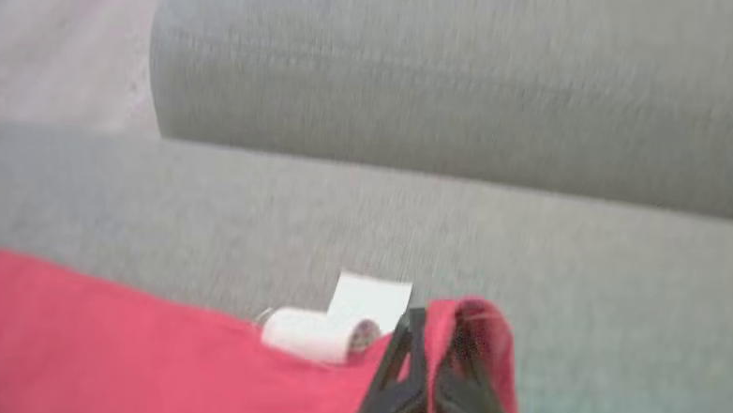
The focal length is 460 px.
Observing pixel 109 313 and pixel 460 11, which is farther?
pixel 460 11

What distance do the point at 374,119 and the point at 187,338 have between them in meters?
0.197

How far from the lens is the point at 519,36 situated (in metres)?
0.278

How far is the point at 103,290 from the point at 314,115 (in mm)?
186

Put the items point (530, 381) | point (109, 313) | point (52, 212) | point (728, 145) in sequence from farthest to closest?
1. point (728, 145)
2. point (52, 212)
3. point (109, 313)
4. point (530, 381)

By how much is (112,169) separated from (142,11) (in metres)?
0.904

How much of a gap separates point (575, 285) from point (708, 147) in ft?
0.584

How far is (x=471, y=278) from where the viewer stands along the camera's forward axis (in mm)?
151

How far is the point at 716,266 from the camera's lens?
0.491 ft

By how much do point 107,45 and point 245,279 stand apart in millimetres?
932

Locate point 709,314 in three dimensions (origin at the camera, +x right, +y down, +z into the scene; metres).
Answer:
(0.112, 0.034, 0.135)

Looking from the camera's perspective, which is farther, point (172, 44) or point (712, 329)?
point (172, 44)

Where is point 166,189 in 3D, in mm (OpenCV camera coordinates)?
(-78, -6, 196)

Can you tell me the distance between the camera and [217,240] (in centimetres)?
17.3

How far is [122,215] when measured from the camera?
0.186 meters

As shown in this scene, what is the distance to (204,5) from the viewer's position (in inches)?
13.20

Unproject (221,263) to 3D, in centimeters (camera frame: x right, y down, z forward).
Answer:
(-5.0, 2.0, 16.5)

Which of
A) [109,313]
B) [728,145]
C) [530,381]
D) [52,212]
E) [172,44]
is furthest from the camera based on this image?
[172,44]

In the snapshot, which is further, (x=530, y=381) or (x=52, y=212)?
(x=52, y=212)

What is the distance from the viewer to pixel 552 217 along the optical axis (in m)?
0.172

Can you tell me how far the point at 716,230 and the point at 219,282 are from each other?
185 millimetres

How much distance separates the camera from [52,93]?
2.841ft

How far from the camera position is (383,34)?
297mm
